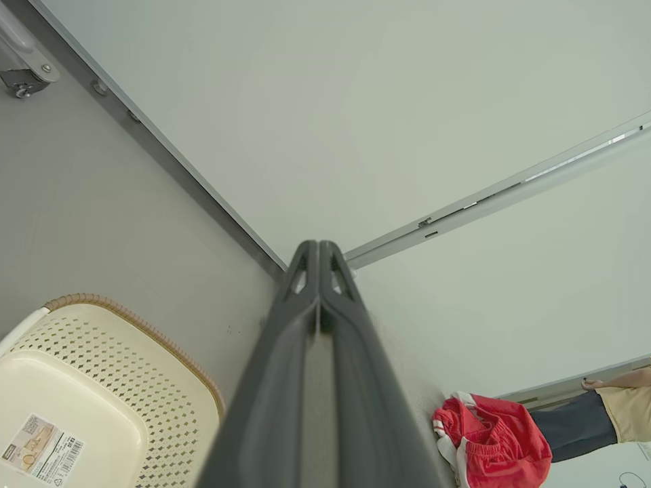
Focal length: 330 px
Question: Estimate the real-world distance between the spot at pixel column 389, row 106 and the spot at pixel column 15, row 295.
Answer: Somewhere around 720 mm.

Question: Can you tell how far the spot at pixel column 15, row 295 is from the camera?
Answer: Looks like 431 mm.

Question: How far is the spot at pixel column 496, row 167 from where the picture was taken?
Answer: 786 mm.

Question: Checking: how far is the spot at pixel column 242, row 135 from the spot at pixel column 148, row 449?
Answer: 610 mm or so.

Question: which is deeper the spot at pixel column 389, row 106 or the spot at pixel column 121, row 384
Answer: Probably the spot at pixel column 389, row 106.

